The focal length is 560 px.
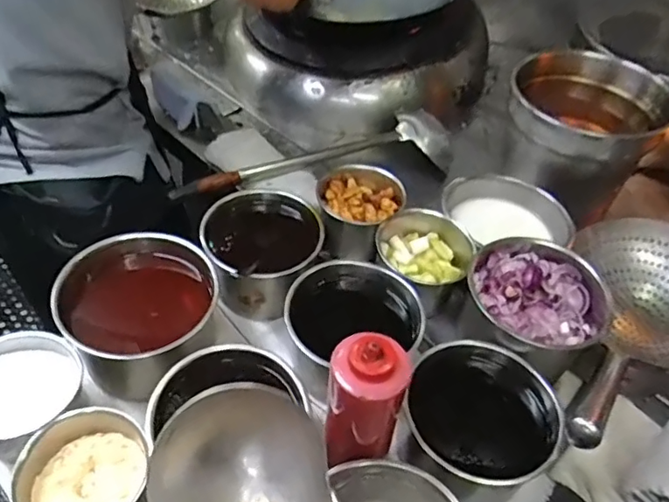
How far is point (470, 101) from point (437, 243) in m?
0.587

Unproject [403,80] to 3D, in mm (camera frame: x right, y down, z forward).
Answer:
(129, -323, 1099)

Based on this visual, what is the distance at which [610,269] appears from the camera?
2.767 ft

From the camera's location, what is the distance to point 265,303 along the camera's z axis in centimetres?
71.8

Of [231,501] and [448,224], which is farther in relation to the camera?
[448,224]

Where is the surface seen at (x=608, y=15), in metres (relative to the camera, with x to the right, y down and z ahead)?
(0.555, -0.479, 1.205)

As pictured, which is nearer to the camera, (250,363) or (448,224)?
(250,363)

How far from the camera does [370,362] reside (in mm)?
464

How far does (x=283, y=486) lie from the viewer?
0.456 metres

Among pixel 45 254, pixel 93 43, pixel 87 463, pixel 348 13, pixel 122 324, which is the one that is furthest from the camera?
pixel 348 13

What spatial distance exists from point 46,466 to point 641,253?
81.6 centimetres

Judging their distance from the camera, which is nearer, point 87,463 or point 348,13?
point 87,463

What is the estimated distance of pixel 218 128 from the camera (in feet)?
3.131

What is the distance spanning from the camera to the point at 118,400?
644 millimetres

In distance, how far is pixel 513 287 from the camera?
658mm

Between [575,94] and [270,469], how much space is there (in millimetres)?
798

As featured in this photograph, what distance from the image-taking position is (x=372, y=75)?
1082 millimetres

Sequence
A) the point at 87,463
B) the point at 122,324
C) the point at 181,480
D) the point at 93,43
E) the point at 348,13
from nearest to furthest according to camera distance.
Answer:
the point at 181,480 → the point at 87,463 → the point at 122,324 → the point at 93,43 → the point at 348,13

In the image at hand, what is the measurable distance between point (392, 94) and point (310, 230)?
453 millimetres

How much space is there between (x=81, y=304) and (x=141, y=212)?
23.0 cm

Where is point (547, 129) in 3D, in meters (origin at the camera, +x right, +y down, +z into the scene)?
(0.302, -0.172, 0.833)

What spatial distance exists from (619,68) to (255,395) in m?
0.820

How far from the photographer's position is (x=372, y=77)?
107.4cm
